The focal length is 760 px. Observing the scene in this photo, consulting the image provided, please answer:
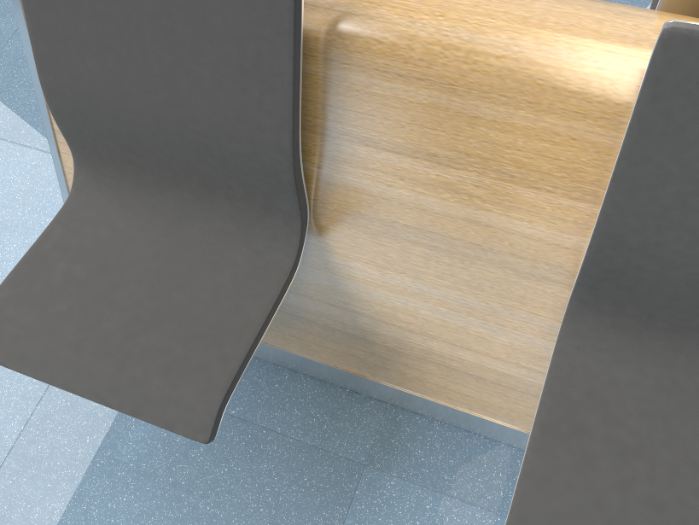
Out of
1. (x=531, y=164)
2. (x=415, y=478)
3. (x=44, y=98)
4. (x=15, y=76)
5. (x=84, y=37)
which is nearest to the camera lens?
(x=531, y=164)

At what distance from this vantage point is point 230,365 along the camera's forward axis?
126 centimetres

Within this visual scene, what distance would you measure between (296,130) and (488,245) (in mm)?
370

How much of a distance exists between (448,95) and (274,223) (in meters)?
0.41

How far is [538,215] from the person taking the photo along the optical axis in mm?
1190

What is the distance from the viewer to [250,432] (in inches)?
63.7

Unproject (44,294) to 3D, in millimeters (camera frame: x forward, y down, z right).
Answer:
(1355, 58, -548)

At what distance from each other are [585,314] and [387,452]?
1.81 ft

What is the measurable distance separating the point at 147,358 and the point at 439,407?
0.62 meters

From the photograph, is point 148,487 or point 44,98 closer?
point 44,98

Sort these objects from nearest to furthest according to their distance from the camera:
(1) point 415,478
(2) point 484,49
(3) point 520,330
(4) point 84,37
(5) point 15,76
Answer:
(2) point 484,49
(4) point 84,37
(3) point 520,330
(1) point 415,478
(5) point 15,76

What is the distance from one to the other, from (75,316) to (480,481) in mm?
844

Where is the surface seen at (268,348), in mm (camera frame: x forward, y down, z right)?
(1665, 190, -179)

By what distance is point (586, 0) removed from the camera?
108 centimetres

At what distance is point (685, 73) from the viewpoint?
0.91 metres

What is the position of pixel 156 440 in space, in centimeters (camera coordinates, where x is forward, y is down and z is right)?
(163, 38, -41)

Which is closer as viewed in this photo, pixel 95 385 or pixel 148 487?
pixel 95 385

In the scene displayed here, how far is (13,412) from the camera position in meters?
1.69

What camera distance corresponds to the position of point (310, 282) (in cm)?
148

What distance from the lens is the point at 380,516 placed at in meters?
1.51

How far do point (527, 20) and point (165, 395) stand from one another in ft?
2.64

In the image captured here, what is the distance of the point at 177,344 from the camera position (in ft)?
4.21

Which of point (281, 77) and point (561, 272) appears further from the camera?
point (561, 272)
